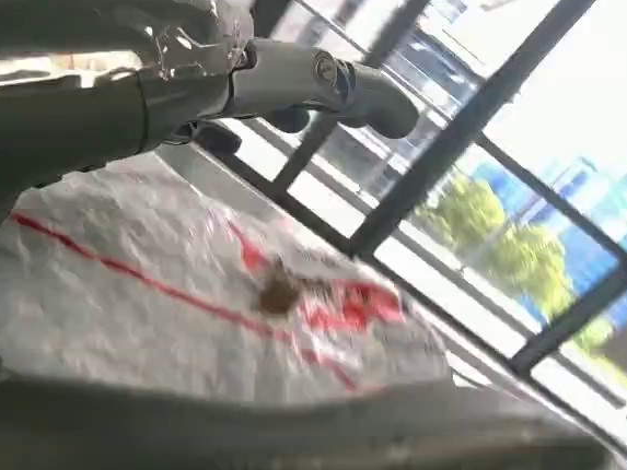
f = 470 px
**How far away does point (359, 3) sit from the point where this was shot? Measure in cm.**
about 264 cm

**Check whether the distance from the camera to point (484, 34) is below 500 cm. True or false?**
true

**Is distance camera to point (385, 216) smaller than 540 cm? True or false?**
true

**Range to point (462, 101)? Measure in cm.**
about 273 cm

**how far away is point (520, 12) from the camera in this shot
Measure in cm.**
about 253 cm

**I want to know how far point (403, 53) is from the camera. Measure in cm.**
about 268 cm

